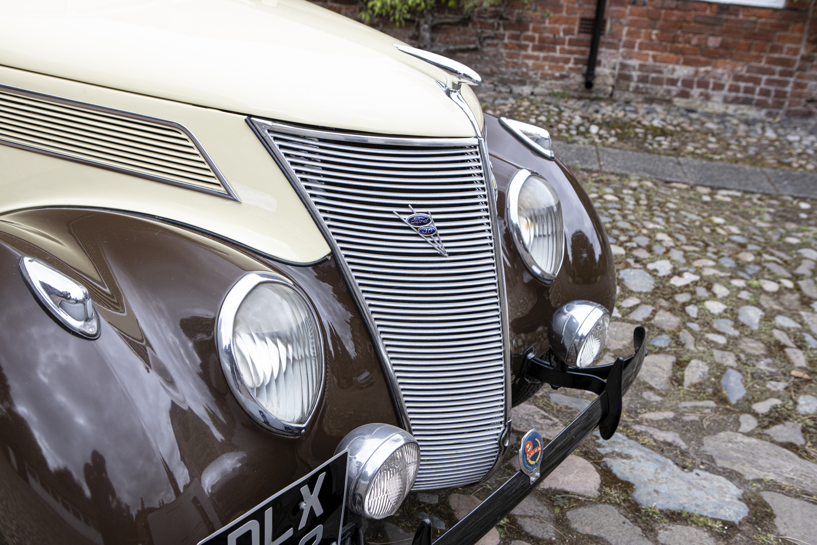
Judging by depth only, is the chrome hood ornament @ (444, 64) nearer to the viewer than point (66, 258)?
Options: No | Yes
Answer: No
Judging by depth only, is point (93, 308) nearer to the viewer than point (177, 146)?
Options: No | Yes
Answer: Yes
If I'm looking through this camera, how far away is the auxiliary fog lamp @ (379, 468)?
Options: 4.1 ft | 2.7 ft
Answer: 4.1 ft
